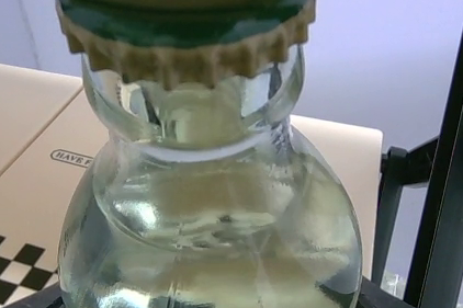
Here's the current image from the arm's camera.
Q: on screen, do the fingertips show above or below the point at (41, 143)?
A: Below.
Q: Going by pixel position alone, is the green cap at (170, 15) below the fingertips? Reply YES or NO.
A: NO.
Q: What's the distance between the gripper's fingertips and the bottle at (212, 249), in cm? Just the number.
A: 7.2
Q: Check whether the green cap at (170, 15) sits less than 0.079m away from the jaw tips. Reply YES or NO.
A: NO.
